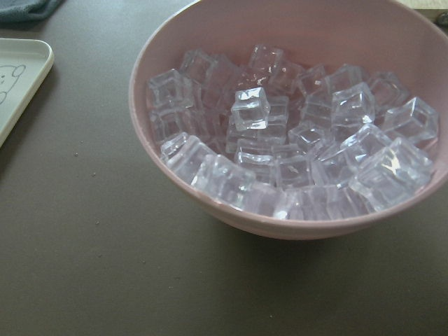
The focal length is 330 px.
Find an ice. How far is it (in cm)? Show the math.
Position in the image: (414, 120)
Endpoints: (402, 105), (420, 141)
Size in pixels = √((420 − 402)² + (141 − 105)²) = 40 px
Physical size ≈ 2.6 cm
Depth = focal length × physical size ÷ size in pixels = 330 × 2.6 ÷ 40 = 21.4 cm
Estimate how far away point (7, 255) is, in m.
0.248
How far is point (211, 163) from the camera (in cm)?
17.1
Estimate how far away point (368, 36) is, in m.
0.243
